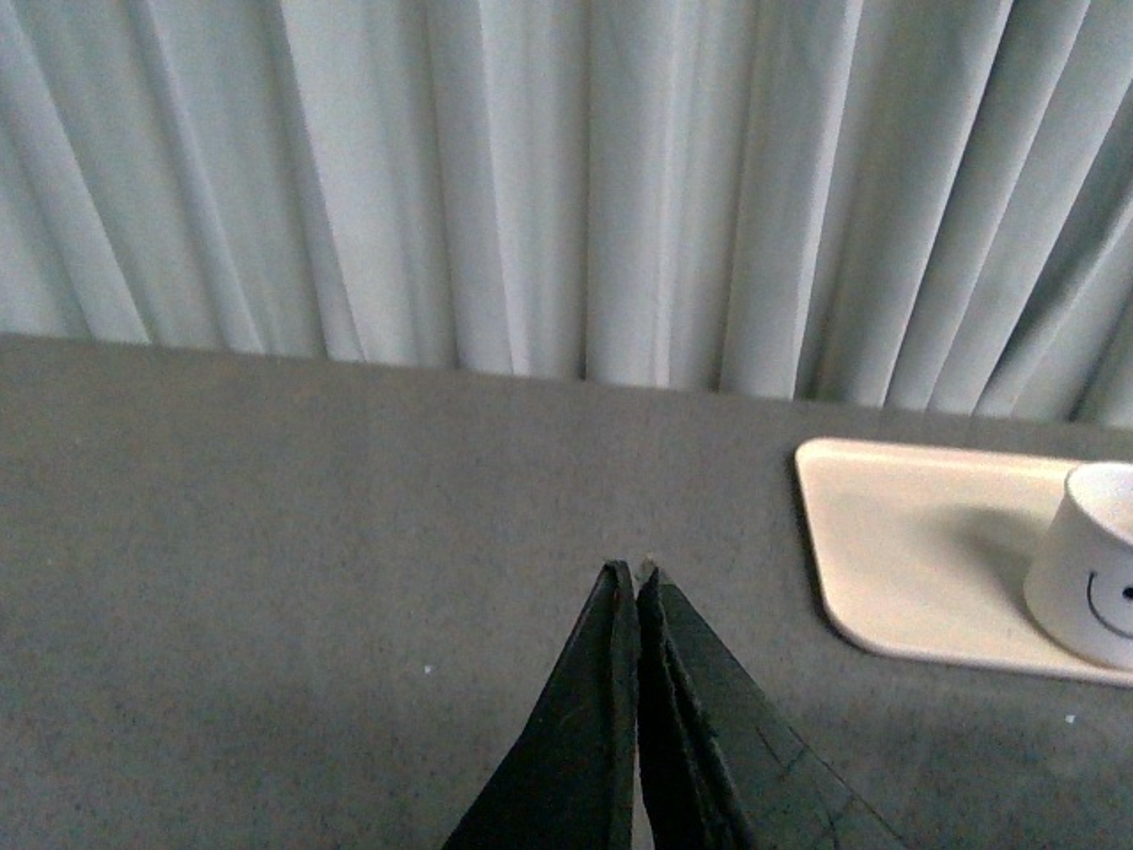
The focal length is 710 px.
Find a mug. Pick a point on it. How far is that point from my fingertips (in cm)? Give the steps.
Where the fingertips would meet: at (627, 584), depth ≈ 10.2 cm
Mug: at (1080, 579), depth ≈ 39.9 cm
Forward = object depth - fingertip depth = 39.9 - 10.2 = 29.7 cm
Right of the fingertips ≈ 28.4 cm
Down from the fingertips ≈ 6.1 cm
Total distance = sqrt(forward^2 + right^2 + down^2) = sqrt(29.7^2 + 28.4^2 + 6.1^2) = 41.5 cm
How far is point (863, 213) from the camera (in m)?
0.601
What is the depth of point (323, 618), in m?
0.425
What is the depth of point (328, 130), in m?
0.591
